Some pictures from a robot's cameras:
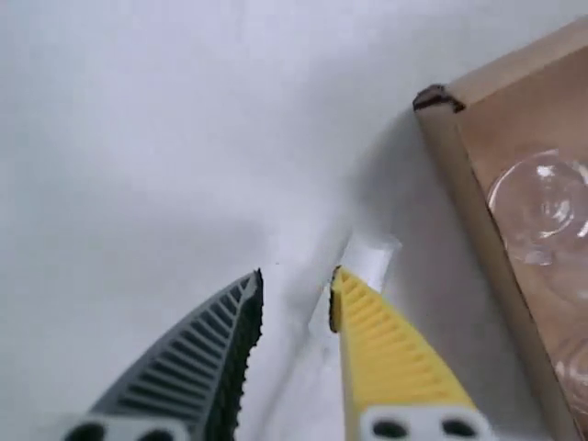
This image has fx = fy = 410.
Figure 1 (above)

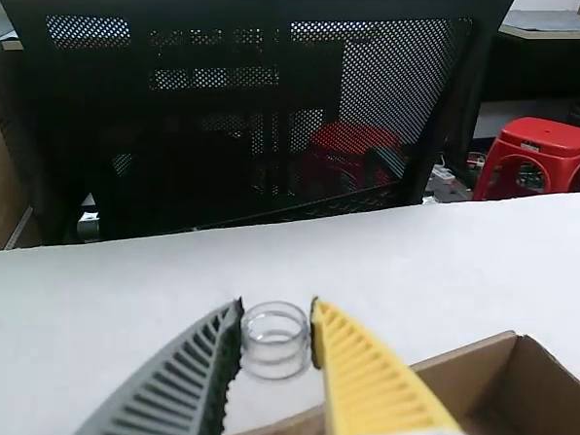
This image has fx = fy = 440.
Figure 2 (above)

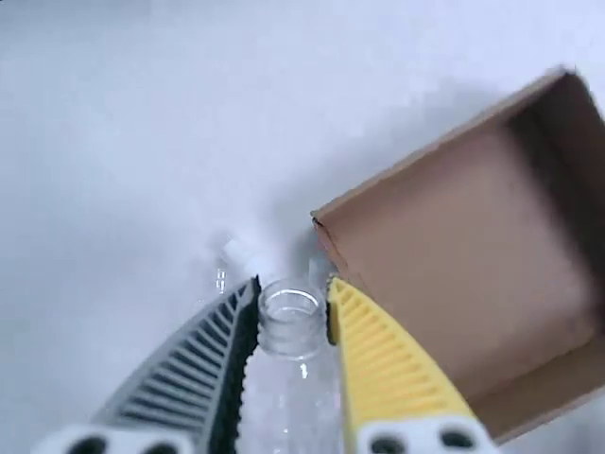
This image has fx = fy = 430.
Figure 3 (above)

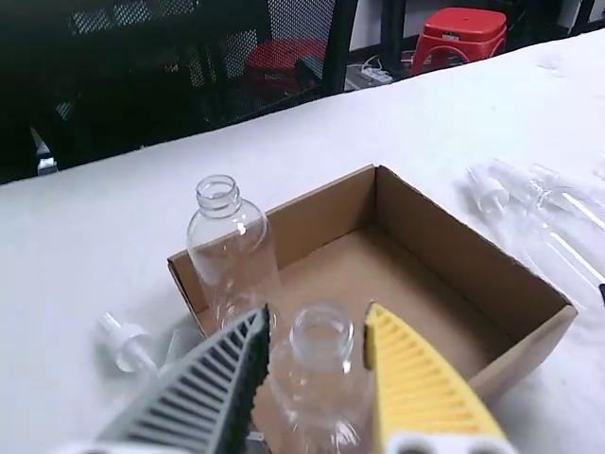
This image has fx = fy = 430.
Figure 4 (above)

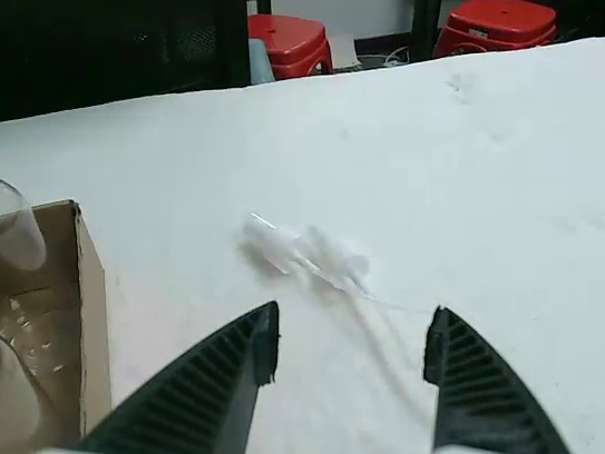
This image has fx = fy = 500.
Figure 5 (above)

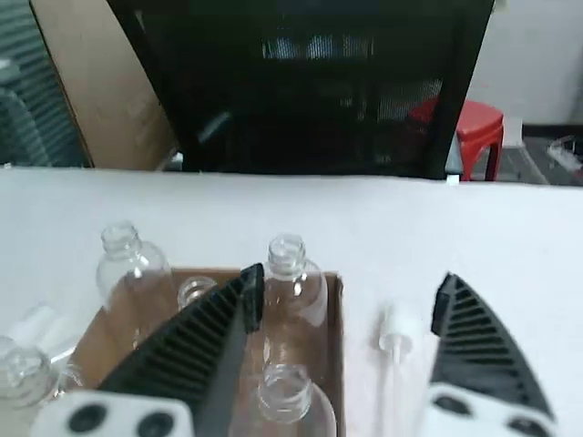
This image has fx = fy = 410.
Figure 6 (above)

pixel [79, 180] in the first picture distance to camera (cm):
19.0
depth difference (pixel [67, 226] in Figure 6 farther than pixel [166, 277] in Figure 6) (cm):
17.2
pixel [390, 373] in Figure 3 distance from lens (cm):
9.4
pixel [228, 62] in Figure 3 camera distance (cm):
30.4
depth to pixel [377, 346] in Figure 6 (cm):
29.8
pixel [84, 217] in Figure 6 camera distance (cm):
45.8
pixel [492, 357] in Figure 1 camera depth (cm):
18.3
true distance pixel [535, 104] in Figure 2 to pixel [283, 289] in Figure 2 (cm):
211.8
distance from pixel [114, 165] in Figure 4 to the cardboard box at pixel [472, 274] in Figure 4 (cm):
40.9
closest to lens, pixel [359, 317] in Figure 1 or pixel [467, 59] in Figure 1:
pixel [359, 317] in Figure 1
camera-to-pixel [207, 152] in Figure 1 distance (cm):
18.2
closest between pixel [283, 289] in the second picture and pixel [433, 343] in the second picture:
pixel [433, 343] in the second picture
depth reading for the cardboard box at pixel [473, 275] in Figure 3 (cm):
28.6
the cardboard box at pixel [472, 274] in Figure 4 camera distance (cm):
30.9
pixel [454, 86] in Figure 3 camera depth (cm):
28.1
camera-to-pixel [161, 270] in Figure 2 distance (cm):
41.4
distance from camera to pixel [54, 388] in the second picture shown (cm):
30.2
